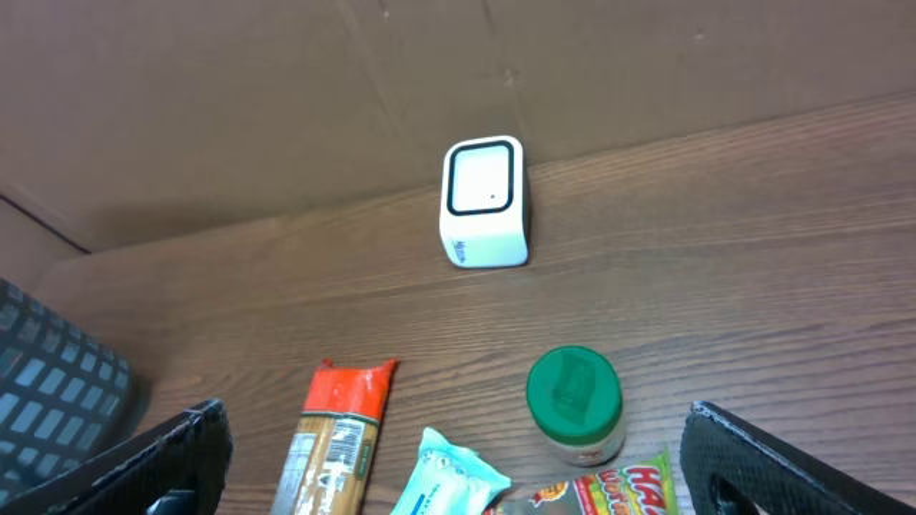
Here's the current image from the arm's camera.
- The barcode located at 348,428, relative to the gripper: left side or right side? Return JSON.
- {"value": "left"}
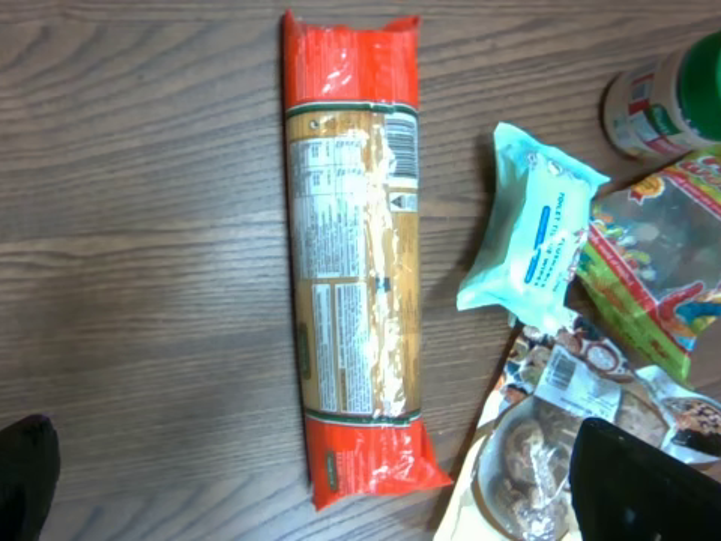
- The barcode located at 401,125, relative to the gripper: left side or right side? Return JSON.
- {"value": "right"}
